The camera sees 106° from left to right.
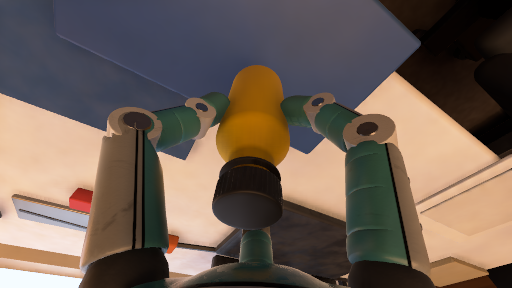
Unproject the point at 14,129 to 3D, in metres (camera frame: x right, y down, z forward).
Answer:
(-0.381, -0.023, 0.307)

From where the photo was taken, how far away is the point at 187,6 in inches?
6.85

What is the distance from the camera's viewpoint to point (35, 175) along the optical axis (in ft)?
1.234

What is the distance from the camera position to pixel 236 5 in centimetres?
17.4

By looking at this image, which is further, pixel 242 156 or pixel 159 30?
pixel 159 30

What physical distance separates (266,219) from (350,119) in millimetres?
55

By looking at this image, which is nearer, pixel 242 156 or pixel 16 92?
pixel 242 156

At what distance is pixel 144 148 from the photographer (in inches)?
2.61

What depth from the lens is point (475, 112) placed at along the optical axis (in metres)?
1.142

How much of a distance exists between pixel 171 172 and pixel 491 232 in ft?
2.833

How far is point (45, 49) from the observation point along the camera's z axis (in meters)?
0.217

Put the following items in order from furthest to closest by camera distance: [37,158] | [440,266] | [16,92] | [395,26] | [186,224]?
[440,266]
[186,224]
[37,158]
[16,92]
[395,26]

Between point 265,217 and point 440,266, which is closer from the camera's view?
point 265,217

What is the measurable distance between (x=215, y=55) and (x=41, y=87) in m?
0.234

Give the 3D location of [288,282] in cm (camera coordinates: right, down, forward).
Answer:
(0.5, 2.1, 3.0)

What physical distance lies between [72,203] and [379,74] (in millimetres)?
568

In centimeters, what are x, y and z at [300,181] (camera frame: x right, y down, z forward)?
(9.0, 7.6, 39.5)

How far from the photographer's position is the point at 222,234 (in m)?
0.538

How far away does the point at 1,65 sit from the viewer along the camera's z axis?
0.228 m

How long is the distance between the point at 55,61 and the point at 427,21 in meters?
1.239

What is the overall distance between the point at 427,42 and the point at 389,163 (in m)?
1.091

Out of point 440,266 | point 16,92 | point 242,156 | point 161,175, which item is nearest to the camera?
point 161,175

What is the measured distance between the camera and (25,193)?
41.2 centimetres
